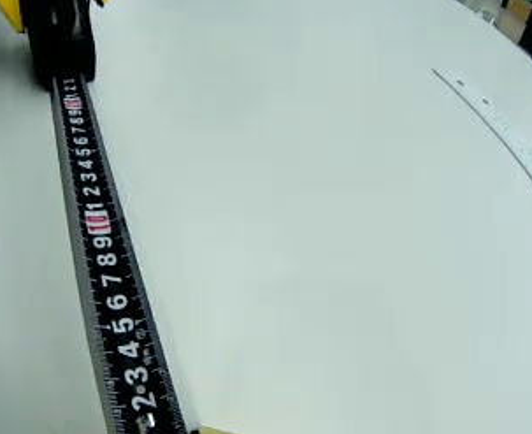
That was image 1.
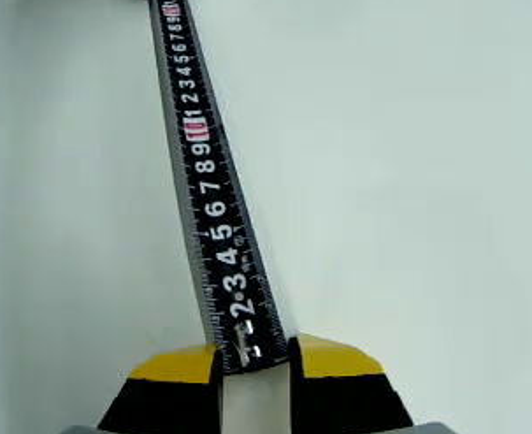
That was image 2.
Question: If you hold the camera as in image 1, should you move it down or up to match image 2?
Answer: down

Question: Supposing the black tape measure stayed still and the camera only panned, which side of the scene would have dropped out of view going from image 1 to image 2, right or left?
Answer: right

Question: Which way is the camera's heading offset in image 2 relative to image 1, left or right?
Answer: left

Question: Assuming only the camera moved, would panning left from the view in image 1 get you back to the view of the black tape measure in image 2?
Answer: yes

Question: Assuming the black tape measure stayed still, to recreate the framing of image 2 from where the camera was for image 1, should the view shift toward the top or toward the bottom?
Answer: toward the bottom

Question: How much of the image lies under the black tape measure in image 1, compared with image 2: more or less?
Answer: less

